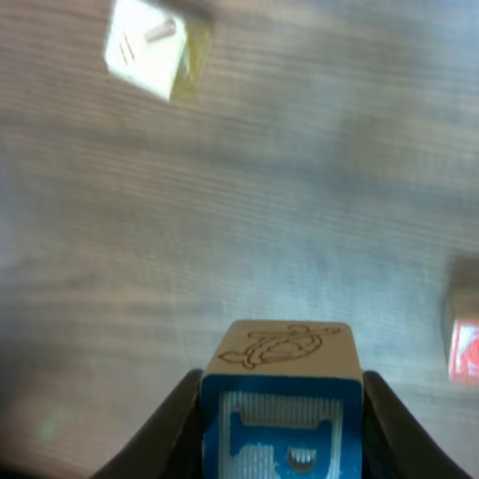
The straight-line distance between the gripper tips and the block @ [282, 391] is 1.8cm.
